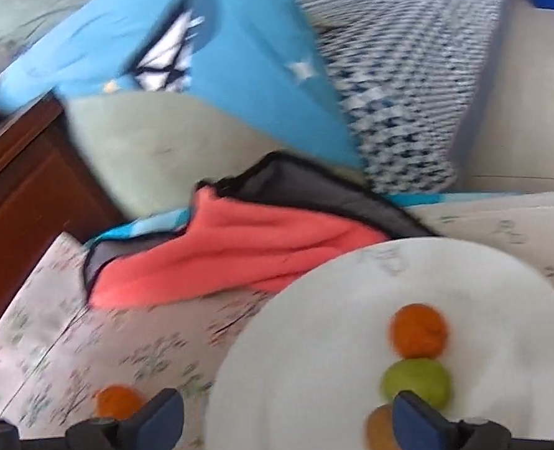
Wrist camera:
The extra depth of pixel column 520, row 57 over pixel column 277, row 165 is 73.1 centimeters.
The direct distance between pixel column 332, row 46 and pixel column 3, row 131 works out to 36.6 centimeters.
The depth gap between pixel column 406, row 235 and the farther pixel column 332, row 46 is 18.9 centimeters.
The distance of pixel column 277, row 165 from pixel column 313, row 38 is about 10.9 centimeters.
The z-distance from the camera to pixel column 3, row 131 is 43.0 centimeters.
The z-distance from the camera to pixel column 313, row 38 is 35.3 centimeters.
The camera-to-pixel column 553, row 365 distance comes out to 18.5 centimeters.
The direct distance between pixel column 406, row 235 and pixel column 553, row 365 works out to 13.2 centimeters.
